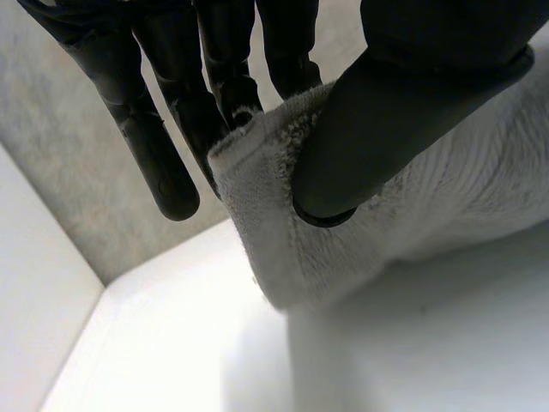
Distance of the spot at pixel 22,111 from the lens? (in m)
Approximately 0.611 metres.
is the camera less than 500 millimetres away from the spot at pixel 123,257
No.
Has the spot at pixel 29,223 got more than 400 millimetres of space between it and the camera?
Yes.
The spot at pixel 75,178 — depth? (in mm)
Approximately 656 millimetres.
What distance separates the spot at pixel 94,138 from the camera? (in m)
Approximately 0.649 metres.
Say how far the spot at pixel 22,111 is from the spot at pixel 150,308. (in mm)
Approximately 441 millimetres.
